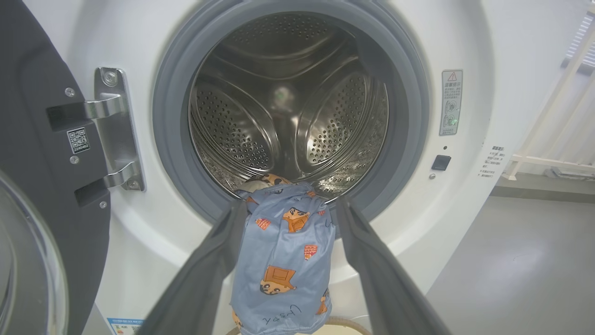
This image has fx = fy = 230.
The distance between the lens and the washing machine door at (37, 153) is 0.164 metres.
Measured from the camera, the farther of the surface at (295, 216) and the surface at (173, 195) is the surface at (295, 216).
The depth of the surface at (219, 78) minus the depth of the surface at (142, 245) comes out to 0.250 metres.
From where the picture was taken, the surface at (115, 174) is about 0.231 metres away.
In this image, the depth of the surface at (518, 104) is roughly 0.262 metres.
